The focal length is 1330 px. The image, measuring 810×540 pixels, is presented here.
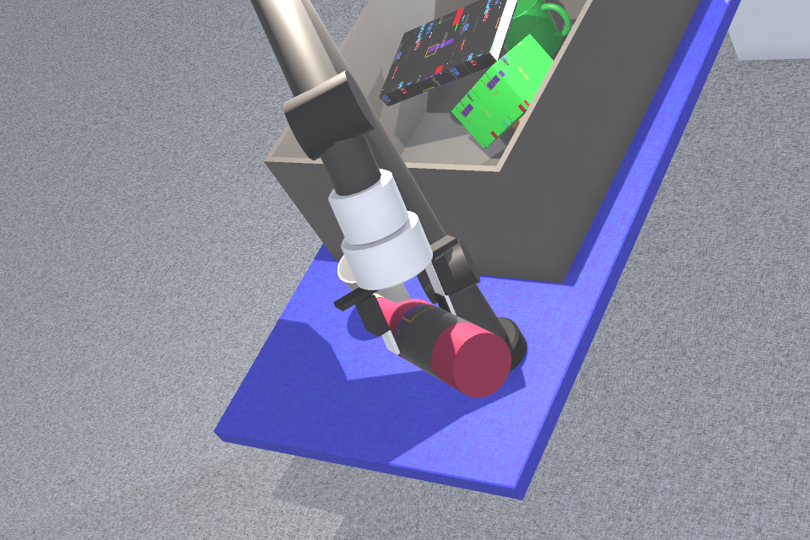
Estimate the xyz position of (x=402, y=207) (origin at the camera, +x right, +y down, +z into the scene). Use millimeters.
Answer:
(-2, -57, 1223)

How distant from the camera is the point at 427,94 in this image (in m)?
2.156

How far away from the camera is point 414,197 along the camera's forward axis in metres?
1.558

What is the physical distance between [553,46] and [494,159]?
0.761ft

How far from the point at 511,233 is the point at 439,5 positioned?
0.577m

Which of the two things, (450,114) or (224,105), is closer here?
(450,114)

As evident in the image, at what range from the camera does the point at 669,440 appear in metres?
2.682

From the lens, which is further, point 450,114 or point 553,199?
point 450,114

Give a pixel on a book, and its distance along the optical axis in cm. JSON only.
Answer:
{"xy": [448, 49], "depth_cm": 192.3}

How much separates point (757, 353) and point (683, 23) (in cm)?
95.8

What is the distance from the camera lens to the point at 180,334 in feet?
11.833

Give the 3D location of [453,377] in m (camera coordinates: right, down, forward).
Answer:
(0.043, 0.095, 1.173)

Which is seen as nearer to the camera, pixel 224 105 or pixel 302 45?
pixel 302 45

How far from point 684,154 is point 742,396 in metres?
0.744

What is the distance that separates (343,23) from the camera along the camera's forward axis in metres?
4.278

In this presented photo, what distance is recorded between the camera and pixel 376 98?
2054mm

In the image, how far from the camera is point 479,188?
1.687m

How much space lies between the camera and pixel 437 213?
5.840 feet

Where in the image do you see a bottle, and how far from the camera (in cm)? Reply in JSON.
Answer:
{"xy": [448, 346], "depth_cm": 118.5}
